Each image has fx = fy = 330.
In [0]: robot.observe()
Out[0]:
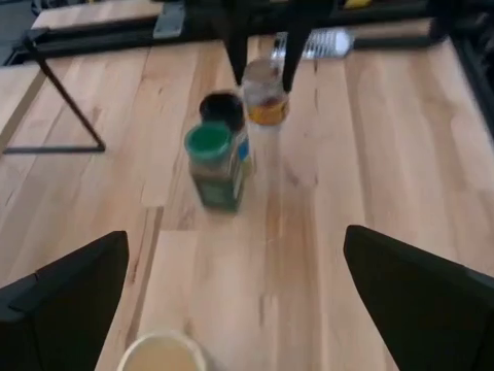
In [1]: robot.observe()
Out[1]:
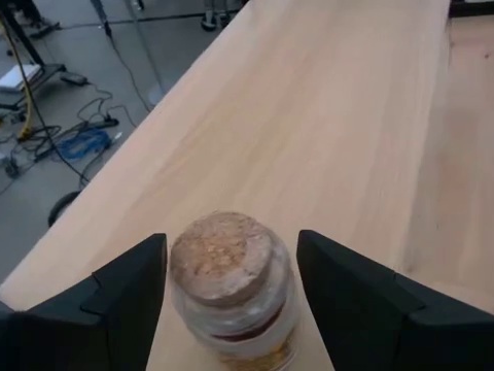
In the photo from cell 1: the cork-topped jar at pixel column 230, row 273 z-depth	9 centimetres
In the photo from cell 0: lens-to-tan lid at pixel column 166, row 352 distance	21 centimetres
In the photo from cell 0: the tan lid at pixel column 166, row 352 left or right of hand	left
